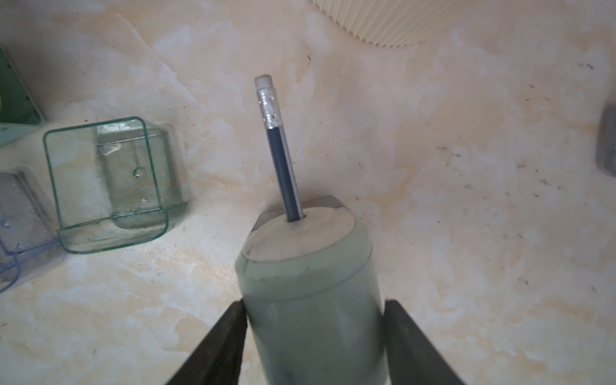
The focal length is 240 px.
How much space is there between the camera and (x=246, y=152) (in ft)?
0.520

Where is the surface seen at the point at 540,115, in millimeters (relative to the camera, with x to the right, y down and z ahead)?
(169, -52, 168)

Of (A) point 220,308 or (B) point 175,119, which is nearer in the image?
(B) point 175,119

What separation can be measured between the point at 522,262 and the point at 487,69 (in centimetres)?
13.8

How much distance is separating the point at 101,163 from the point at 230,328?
139 millimetres

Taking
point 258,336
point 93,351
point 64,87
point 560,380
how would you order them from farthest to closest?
point 560,380, point 93,351, point 64,87, point 258,336

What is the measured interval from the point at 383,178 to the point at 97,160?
0.185 metres

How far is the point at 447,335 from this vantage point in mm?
188

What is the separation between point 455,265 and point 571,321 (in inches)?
4.49

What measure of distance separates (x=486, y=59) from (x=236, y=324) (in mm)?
209

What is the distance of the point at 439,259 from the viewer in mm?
179

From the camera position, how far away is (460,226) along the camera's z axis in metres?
0.176

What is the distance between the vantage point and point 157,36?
0.476 feet

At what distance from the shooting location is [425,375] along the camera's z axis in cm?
6.4

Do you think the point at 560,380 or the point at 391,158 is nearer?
the point at 391,158

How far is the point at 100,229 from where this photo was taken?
0.160 m

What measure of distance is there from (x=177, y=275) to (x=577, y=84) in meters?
0.310

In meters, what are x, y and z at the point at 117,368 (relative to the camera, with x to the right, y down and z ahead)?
(-0.131, 0.113, 0.175)

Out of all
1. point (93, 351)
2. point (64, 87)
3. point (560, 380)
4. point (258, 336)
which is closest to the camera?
point (258, 336)

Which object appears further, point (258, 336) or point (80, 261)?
point (80, 261)

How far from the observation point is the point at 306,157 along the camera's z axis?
16.2cm

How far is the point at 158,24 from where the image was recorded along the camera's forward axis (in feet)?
0.473

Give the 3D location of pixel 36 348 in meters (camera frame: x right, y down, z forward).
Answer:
(-0.179, 0.096, 0.169)
